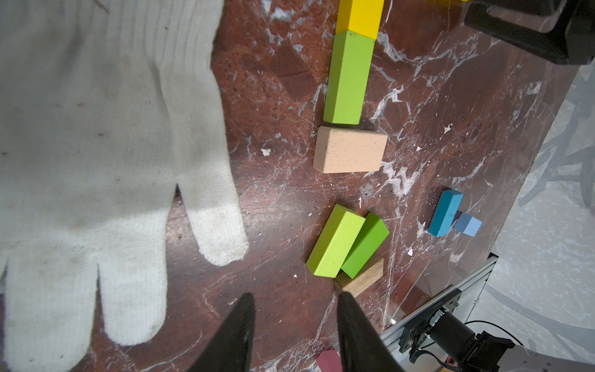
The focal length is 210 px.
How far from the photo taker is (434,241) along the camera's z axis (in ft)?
1.066

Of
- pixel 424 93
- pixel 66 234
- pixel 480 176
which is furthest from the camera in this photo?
pixel 480 176

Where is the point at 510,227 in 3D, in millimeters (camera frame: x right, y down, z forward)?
(576, 106, 559)

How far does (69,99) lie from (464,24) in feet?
0.940

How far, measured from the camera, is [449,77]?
0.206 metres

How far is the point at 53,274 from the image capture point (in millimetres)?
96

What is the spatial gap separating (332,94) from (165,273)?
5.83 inches

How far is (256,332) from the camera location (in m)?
0.190

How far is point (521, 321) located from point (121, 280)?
88.1 cm

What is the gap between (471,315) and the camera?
65.8 cm

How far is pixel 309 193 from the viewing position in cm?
16.7

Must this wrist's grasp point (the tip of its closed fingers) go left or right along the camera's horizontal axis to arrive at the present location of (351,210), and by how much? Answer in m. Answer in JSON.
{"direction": "right", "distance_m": 0.051}

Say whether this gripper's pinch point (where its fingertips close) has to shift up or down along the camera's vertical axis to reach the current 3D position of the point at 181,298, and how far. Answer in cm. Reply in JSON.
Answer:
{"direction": "down", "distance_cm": 2.1}

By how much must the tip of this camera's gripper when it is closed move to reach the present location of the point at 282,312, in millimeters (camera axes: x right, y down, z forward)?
(-13, 64, 104)

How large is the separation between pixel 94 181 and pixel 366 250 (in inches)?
8.09

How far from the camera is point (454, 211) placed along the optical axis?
11.31 inches

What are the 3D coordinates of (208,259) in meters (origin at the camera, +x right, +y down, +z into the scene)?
(-0.057, 0.045, 0.135)

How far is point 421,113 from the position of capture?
203 millimetres

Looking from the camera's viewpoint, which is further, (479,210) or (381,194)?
(479,210)

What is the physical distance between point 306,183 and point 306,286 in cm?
10.2

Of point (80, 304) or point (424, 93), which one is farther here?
point (424, 93)

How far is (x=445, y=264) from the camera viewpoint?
0.387 m

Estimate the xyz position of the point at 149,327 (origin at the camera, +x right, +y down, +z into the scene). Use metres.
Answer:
(-0.092, 0.084, 0.131)

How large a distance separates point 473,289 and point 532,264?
0.150 metres

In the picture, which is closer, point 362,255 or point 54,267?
point 54,267

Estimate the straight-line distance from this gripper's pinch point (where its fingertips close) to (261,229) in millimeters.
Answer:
67

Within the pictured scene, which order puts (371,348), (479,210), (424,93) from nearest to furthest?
(371,348), (424,93), (479,210)
